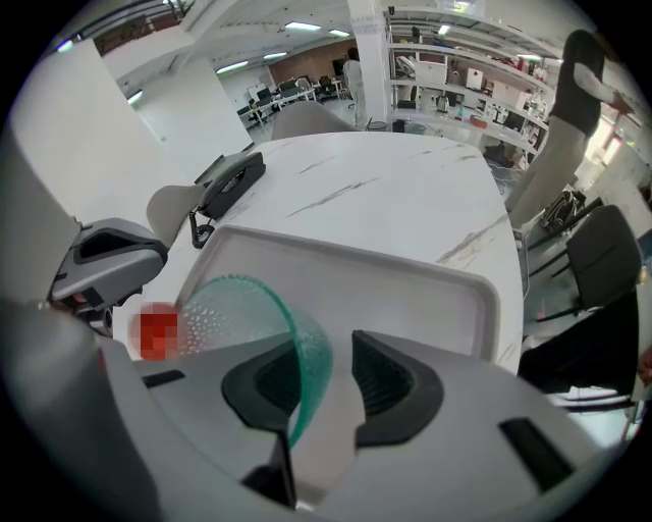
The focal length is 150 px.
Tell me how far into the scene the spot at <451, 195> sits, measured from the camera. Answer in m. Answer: The depth is 0.194 metres.
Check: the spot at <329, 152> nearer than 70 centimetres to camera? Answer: yes
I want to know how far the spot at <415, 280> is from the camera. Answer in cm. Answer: Depth: 13.8 centimetres.
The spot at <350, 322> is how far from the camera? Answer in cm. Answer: The spot at <350, 322> sits about 14.1 centimetres away.
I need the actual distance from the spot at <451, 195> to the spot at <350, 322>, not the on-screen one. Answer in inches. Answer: Somewhere around 9.4 inches.
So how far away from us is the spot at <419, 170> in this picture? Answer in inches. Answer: Roughly 9.2 inches.
